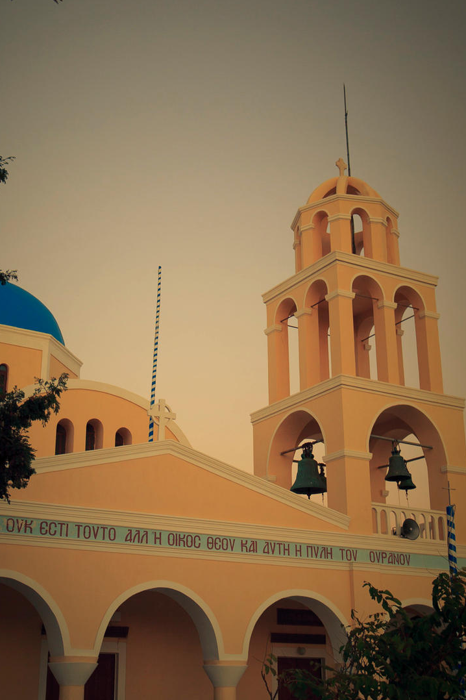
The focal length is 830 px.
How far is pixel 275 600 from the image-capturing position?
1182 cm

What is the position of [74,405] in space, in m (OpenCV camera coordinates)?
(-2.94, 1.03, 15.29)

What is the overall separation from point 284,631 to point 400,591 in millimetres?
2268

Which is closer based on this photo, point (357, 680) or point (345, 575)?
point (357, 680)

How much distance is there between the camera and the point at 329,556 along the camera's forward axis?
1251 centimetres

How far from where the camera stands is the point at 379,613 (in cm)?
774

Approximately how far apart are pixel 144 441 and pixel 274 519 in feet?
15.4

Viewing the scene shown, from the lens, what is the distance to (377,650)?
7.27 m

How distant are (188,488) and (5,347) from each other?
588 centimetres

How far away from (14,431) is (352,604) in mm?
7324

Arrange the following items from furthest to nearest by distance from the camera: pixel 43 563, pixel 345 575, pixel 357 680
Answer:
1. pixel 345 575
2. pixel 43 563
3. pixel 357 680

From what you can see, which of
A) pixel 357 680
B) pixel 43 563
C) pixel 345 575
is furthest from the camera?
pixel 345 575

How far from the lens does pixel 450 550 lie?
32.9 ft

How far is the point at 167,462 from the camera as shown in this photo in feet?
38.7

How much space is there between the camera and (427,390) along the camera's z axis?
1463 cm

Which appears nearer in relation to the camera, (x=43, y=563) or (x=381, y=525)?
(x=43, y=563)

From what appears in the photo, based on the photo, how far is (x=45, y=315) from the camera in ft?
55.7

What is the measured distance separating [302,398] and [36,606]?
19.3ft

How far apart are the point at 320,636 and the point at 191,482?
4.56m

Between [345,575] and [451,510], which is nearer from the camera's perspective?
[451,510]

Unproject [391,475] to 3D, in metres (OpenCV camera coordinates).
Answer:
(2.50, 2.00, 13.34)

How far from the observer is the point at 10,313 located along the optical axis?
53.4 feet

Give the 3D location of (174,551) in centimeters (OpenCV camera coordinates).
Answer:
(-79, 274, 1129)
